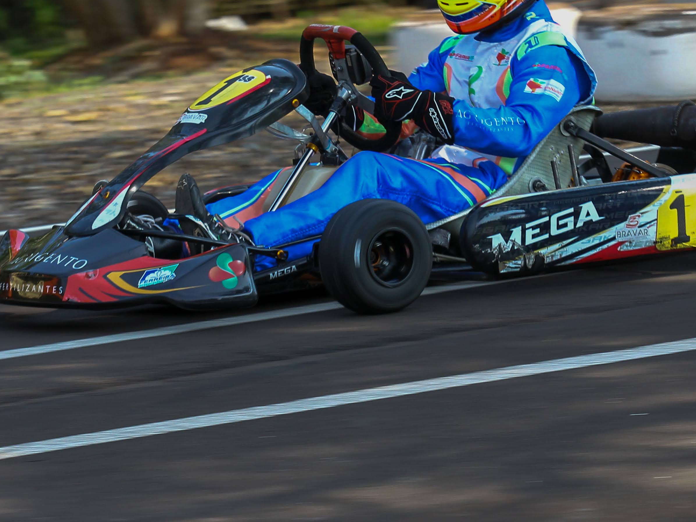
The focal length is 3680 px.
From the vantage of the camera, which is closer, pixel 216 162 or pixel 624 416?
pixel 624 416

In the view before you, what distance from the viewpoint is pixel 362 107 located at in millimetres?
14305

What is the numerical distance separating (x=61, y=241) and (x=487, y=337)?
5.23ft

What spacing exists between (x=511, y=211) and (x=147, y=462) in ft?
13.2

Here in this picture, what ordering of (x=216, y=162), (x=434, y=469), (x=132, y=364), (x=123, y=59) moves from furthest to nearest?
(x=123, y=59) > (x=216, y=162) > (x=132, y=364) > (x=434, y=469)

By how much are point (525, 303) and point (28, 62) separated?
22.4 m

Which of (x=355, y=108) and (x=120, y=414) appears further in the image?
(x=355, y=108)

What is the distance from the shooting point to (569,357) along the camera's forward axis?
12062mm

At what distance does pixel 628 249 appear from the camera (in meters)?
14.4

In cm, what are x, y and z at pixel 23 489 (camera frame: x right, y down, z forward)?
(-86, 60, 976)

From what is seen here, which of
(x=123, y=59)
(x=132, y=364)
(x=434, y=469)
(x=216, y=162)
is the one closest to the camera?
(x=434, y=469)

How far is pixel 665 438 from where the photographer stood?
33.2 ft

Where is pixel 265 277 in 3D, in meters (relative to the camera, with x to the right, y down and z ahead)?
(-0.30, 0.06, 13.48)

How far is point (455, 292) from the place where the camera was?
14.6m

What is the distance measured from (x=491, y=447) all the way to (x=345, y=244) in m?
3.02

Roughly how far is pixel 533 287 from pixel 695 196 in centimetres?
74

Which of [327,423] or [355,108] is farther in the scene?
[355,108]

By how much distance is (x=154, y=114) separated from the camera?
26425 mm

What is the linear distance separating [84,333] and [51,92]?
59.7 ft

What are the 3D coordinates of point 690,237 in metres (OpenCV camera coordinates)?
(1.36, -0.09, 14.58)

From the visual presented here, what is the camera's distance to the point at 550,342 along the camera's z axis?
12.5 metres

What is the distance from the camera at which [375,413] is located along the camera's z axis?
10.9 m

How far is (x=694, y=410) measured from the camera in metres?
10.6
